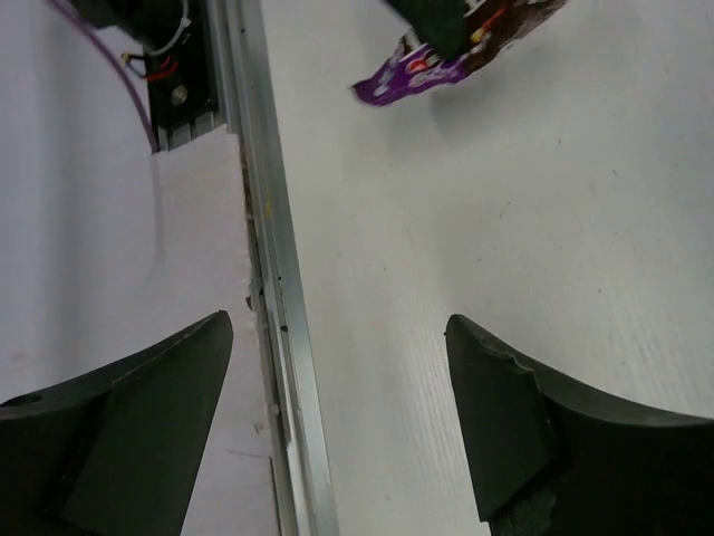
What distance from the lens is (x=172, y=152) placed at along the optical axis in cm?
42.5

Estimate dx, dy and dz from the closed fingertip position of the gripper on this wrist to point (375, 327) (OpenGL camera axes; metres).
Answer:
(0.019, -0.021, -0.159)

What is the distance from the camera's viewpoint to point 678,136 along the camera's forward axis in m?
0.24

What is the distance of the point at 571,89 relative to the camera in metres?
0.27

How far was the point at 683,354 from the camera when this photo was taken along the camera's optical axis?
23.0cm

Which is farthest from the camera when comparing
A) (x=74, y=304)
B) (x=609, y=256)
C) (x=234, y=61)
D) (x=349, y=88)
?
(x=74, y=304)

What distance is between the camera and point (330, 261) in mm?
331

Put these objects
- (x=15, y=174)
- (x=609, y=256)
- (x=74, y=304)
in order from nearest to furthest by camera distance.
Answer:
(x=609, y=256), (x=74, y=304), (x=15, y=174)

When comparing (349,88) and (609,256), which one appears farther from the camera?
(349,88)

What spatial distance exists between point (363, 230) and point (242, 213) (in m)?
0.12

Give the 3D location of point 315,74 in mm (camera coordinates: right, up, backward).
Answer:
(-35, 167, -362)

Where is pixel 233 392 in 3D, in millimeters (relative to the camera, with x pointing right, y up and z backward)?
(-99, -94, -349)

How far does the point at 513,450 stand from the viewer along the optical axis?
89 mm

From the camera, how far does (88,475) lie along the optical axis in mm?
71

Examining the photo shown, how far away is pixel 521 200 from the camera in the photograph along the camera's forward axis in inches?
10.92

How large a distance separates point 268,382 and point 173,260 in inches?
6.06

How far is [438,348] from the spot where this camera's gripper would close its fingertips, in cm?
15.3

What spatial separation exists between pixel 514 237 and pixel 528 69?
0.11 m

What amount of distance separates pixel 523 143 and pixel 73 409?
0.28 m

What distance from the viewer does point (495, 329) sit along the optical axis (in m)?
0.27

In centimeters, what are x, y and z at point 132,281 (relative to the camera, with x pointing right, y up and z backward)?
(-22.1, -0.7, -42.6)

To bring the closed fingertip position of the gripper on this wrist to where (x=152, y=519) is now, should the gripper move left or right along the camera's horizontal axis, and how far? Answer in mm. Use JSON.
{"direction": "left", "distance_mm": 38}

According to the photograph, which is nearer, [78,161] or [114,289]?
[114,289]

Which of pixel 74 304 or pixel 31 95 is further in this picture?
pixel 31 95

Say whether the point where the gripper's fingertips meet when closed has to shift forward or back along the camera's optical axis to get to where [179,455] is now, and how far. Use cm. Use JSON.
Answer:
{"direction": "back", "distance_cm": 4.3}

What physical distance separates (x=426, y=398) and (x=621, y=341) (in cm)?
12.0

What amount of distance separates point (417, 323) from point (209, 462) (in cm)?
20.8
